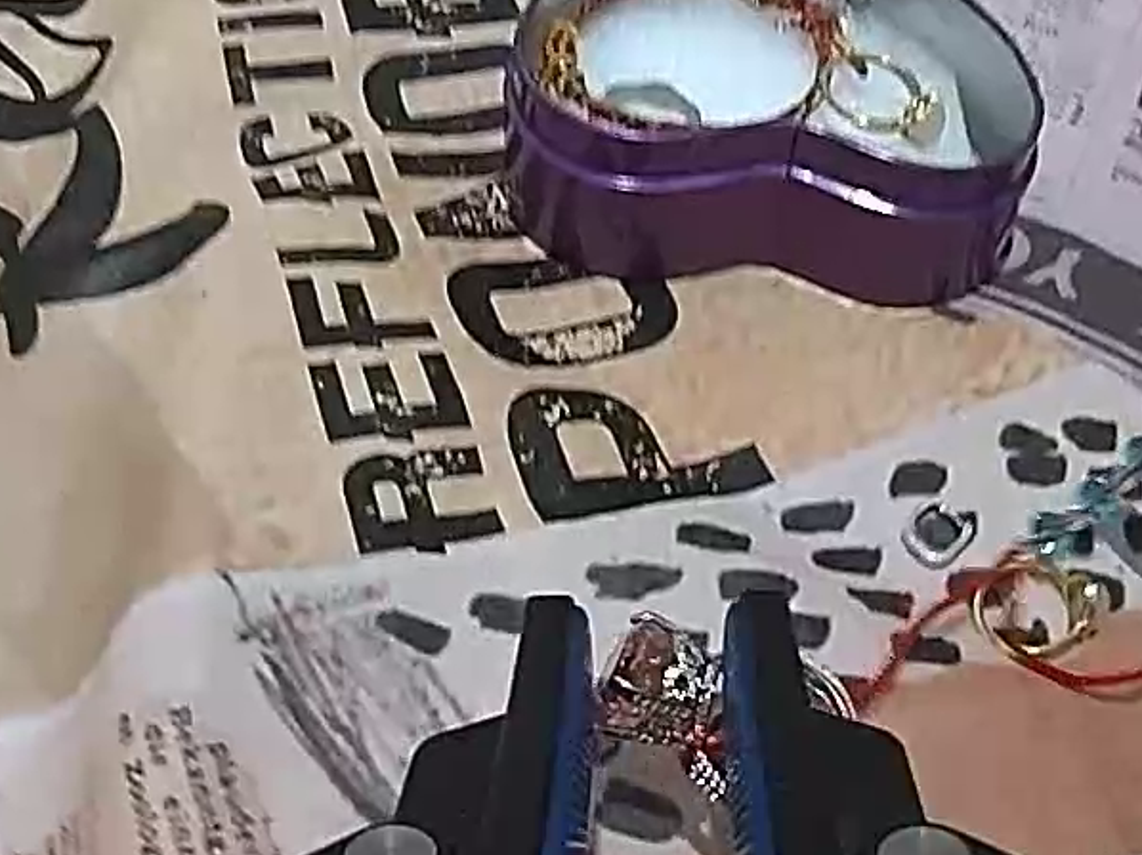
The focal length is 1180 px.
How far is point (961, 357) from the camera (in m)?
0.208
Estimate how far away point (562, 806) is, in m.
0.087
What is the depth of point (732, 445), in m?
0.195
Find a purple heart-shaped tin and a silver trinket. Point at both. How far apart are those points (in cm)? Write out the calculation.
Purple heart-shaped tin: pixel (778, 207), depth ≈ 20.8 cm
Silver trinket: pixel (663, 684), depth ≈ 15.5 cm
Difference in the image plane ≈ 7.3 cm
Depth difference = 20.8 - 15.5 = 5.3 cm
Straight-line distance = sqrt(difference in the image plane^2 + depth difference^2) = sqrt(7.3^2 + 5.3^2) = 9.0 cm
